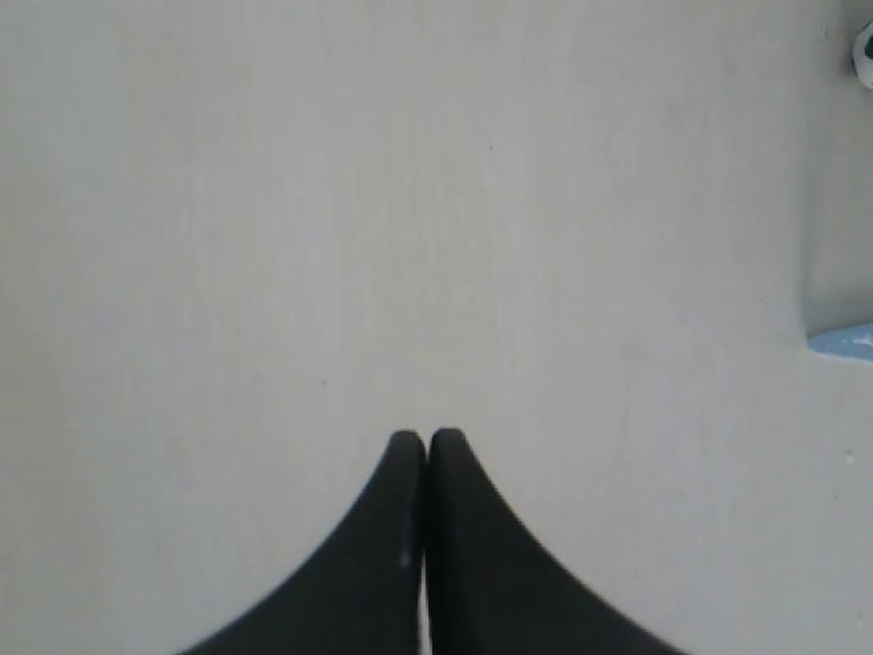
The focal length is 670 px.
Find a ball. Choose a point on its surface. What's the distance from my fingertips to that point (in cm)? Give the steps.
Where the fingertips would meet: at (431, 478), depth ~ 12.0 cm
Ball: at (866, 56), depth ~ 30.7 cm
Ahead = object depth - fingertip depth = 30.7 - 12.0 = 18.7 cm
Right of the fingertips ~ 19.6 cm
Down from the fingertips ~ -14.2 cm
Distance = sqrt(ahead**2 + right**2 + down**2) = sqrt(18.7**2 + 19.6**2 + (-14.2)**2) = 30.6 cm
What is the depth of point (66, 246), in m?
0.18
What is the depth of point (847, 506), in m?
0.33
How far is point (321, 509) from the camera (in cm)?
22.0
